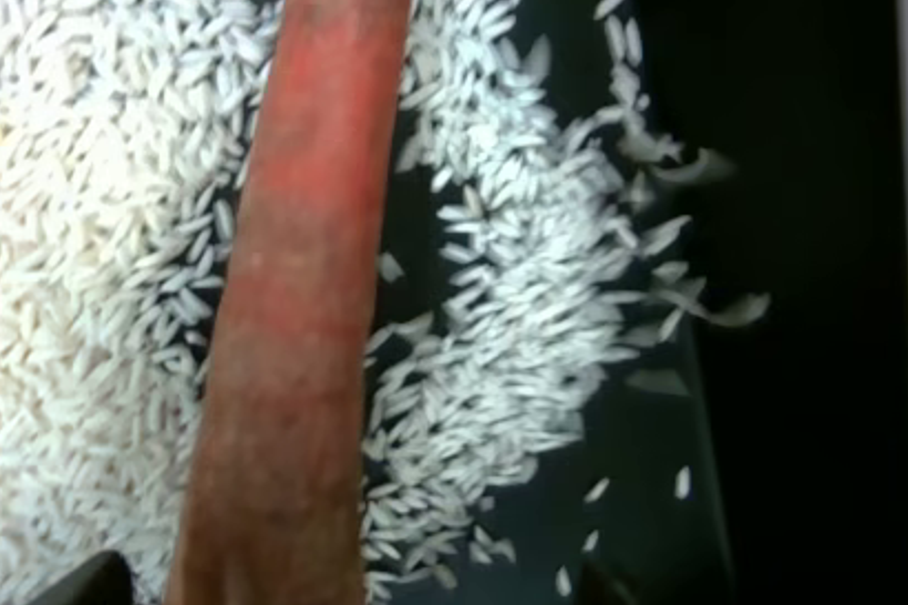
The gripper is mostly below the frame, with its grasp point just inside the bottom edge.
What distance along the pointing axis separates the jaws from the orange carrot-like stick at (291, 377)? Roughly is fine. 2 centimetres
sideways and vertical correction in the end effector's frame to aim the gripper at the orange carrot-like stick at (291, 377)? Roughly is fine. 1 centimetre to the left and 2 centimetres up
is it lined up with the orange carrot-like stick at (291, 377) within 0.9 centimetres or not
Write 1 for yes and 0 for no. 0
